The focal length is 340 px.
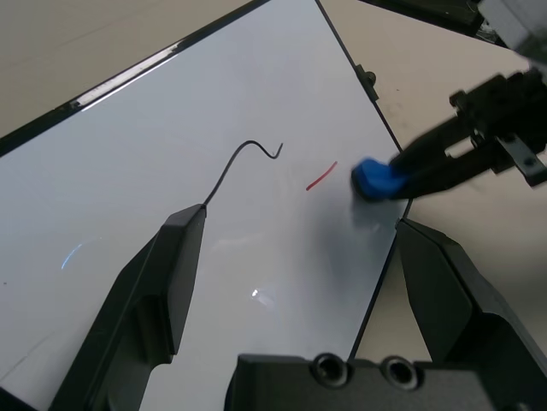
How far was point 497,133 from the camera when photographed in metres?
0.207

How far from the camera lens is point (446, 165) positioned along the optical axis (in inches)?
9.03

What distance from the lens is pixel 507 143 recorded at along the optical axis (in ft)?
0.673

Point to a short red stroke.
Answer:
(322, 176)

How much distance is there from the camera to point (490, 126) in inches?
8.14
